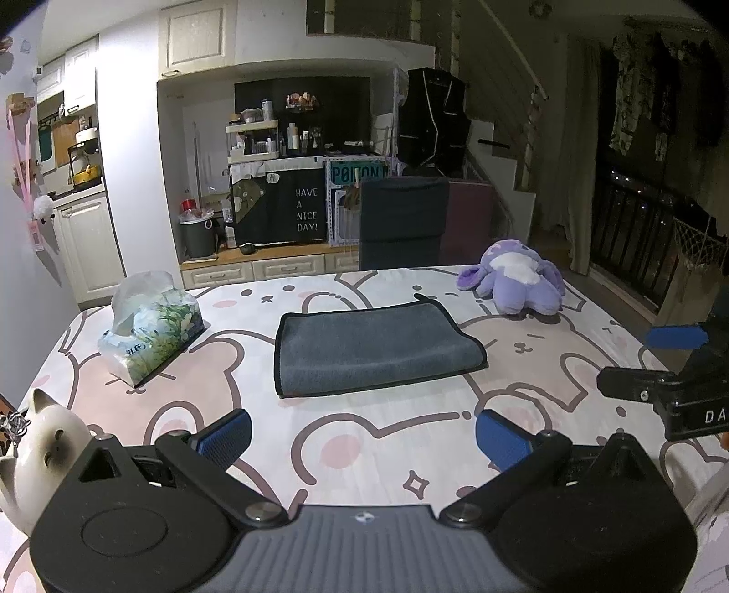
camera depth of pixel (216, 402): 41.6 centimetres
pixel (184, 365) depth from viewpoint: 47.2 centimetres
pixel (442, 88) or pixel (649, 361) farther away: Pixel (442, 88)
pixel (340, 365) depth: 45.7 centimetres
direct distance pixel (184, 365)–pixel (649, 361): 82.5 centimetres
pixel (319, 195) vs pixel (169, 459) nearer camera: Pixel (169, 459)
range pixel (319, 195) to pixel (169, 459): 217.0 centimetres
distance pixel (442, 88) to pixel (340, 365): 200.1 centimetres
